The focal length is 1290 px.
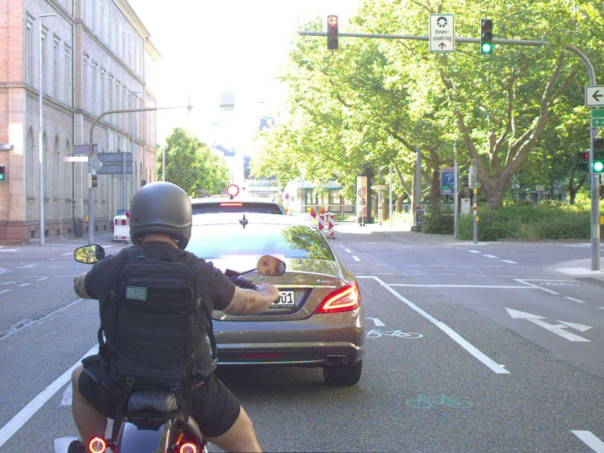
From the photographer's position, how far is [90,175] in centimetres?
6061

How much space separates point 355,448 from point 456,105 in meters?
50.3

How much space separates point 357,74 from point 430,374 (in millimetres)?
64540

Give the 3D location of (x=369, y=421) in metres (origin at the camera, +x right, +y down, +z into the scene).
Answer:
(0.47, 1.37, 9.16)

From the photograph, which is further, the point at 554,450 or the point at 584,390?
the point at 584,390

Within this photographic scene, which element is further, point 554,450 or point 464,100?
point 464,100

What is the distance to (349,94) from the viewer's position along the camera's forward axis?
250 feet

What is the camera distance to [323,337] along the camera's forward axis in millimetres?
9677

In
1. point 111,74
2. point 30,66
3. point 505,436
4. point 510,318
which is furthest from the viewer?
point 111,74

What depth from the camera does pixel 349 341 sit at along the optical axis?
9.73 m

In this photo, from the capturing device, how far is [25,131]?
48042mm

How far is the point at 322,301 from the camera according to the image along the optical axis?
9.79m

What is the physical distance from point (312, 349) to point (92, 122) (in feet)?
171

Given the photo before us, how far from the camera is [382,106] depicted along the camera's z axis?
69842 mm

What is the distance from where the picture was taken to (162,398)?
490cm

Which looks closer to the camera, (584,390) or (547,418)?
(547,418)

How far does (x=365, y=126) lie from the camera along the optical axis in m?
75.3

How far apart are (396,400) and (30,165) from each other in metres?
39.6

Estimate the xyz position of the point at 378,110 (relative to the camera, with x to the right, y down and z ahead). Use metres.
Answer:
(4.14, -6.29, 70.35)

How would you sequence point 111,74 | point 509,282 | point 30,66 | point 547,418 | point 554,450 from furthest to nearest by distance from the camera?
point 111,74 > point 30,66 > point 509,282 > point 547,418 > point 554,450

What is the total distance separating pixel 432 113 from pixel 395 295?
3834 cm

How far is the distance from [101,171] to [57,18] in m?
12.0

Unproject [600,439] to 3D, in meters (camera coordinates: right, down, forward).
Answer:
(1.97, 1.40, 8.58)
